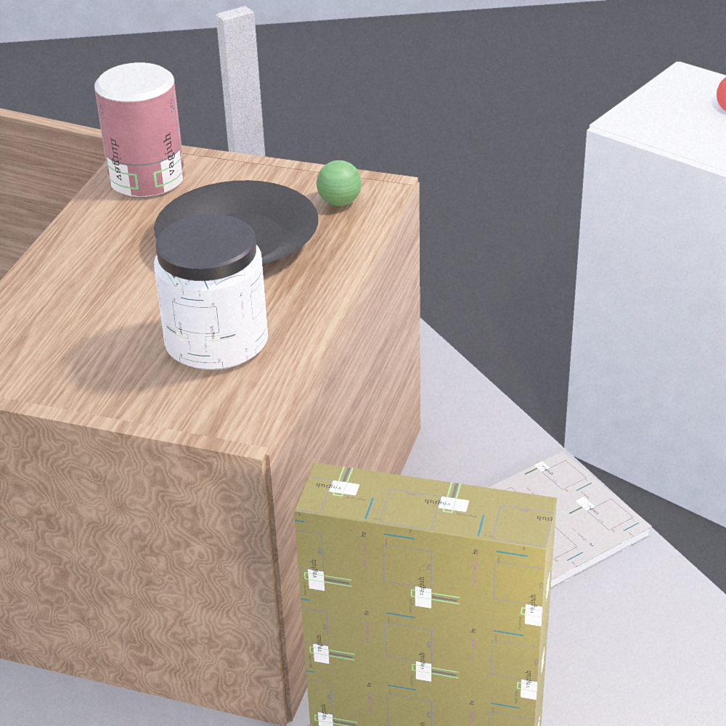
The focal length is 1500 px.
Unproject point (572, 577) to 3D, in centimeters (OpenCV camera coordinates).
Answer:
(20.4, 20.9, 145.7)

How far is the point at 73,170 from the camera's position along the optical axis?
1585 millimetres

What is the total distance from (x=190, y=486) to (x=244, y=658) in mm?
193

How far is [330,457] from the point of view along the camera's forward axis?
51.41 inches

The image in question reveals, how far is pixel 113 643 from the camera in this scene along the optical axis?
4.355 feet

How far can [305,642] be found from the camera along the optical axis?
1.192 metres

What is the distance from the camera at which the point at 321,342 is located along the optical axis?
124.9 cm

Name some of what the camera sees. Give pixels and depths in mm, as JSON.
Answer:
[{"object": "can", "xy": [140, 129], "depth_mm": 1392}, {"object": "jar", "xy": [210, 291], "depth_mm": 1169}]

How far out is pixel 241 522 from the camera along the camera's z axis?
3.875 ft

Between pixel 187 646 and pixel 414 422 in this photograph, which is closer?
pixel 187 646

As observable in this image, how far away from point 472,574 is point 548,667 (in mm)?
308

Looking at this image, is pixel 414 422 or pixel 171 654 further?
pixel 414 422

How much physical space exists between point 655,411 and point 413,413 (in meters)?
1.126

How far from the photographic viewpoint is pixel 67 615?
1.323 meters

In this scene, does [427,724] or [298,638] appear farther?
[298,638]

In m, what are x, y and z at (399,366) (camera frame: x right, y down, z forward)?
(0.037, 0.004, 1.499)

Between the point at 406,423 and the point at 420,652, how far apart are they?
434mm

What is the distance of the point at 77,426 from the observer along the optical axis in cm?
117.3
